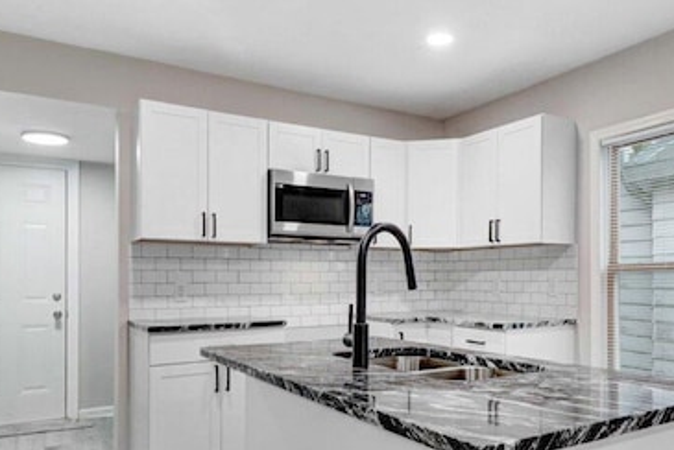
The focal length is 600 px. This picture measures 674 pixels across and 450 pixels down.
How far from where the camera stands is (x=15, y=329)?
509cm

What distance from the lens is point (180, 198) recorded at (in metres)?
3.57

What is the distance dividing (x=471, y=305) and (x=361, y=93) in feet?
5.91

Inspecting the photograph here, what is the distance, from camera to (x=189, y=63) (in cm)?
388

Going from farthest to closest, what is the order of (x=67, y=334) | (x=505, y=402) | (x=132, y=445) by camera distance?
(x=67, y=334)
(x=132, y=445)
(x=505, y=402)

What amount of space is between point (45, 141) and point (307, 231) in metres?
2.11

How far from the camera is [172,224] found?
11.6ft

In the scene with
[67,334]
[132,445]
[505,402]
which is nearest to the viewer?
[505,402]

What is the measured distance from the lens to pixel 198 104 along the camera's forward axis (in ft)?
13.1

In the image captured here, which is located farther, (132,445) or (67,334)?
(67,334)

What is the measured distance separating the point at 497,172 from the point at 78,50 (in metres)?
2.61

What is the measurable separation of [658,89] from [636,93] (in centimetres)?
14

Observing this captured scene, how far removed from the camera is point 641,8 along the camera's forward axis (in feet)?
9.69

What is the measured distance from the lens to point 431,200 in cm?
435

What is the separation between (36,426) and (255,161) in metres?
3.00

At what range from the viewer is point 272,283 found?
4.21 metres

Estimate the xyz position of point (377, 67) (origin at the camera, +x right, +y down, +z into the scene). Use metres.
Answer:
(0.27, -0.97, 3.87)

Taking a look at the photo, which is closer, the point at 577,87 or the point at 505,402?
the point at 505,402

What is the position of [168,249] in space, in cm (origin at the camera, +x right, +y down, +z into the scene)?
(-105, 17, 389)

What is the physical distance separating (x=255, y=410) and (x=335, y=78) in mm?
2597

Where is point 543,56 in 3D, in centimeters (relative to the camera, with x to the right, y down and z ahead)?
(124, -99, 360)

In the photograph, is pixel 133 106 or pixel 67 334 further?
pixel 67 334

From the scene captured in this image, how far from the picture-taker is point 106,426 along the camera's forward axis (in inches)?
192
